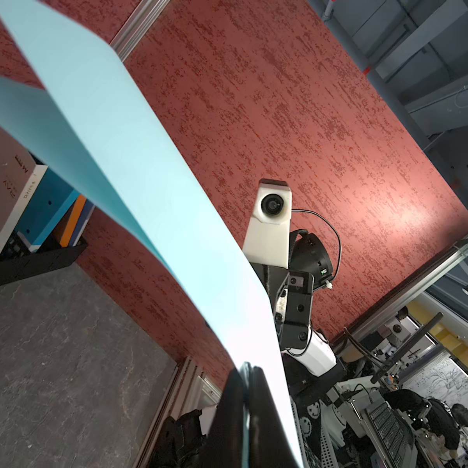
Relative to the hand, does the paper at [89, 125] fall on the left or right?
left
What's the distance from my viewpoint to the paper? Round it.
0.06 meters
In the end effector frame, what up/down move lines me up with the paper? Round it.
up 0.08 meters
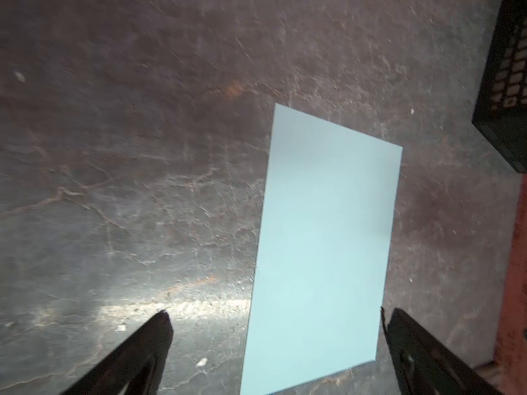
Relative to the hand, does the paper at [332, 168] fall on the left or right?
right
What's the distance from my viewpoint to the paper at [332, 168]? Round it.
0.27 meters
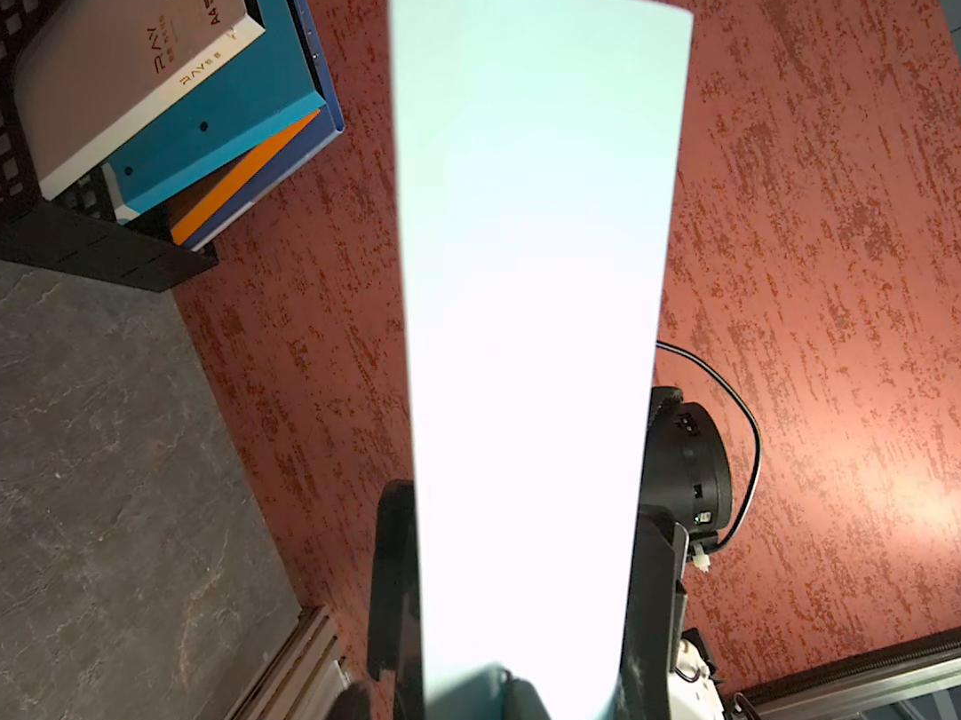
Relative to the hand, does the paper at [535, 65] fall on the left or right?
right
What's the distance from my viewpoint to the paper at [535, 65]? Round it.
0.06 meters
